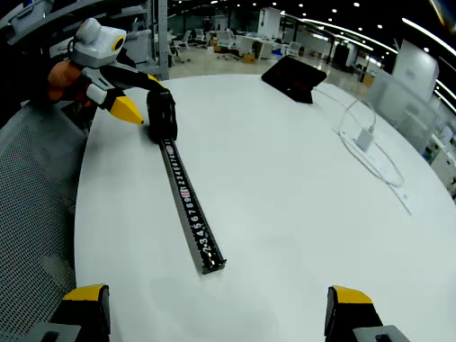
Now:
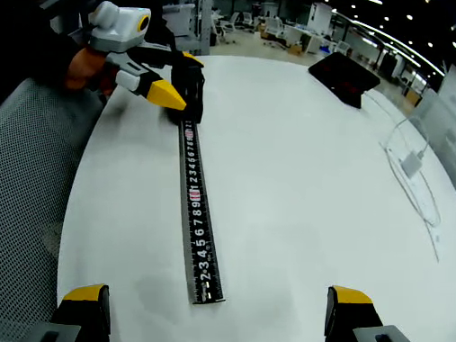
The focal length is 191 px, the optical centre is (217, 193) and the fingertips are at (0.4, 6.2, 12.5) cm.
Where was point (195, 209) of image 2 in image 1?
[190, 209]
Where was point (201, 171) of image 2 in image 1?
[187, 178]
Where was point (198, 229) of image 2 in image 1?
[196, 223]
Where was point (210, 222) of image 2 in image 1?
[204, 218]
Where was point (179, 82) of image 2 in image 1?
[156, 106]
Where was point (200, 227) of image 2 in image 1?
[197, 222]
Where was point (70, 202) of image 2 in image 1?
[75, 231]
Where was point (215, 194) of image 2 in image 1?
[202, 198]
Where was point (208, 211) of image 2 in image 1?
[200, 209]
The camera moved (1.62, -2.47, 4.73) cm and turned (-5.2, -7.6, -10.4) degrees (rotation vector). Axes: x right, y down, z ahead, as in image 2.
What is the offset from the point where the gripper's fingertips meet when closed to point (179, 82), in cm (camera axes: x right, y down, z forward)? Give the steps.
Match in image 1: (156, 106)
Lens distortion: too large to triangulate
Estimated depth ≈ 23.2 cm
Right of the camera ≈ -5.4 cm
Down from the camera ≈ -15.7 cm
Offset = (right, down, depth) − fingertips = (-5.4, -15.7, 23.2) − (0.4, 6.2, 12.5) = (-5.8, -21.9, 10.7) cm
Between the fingers? no
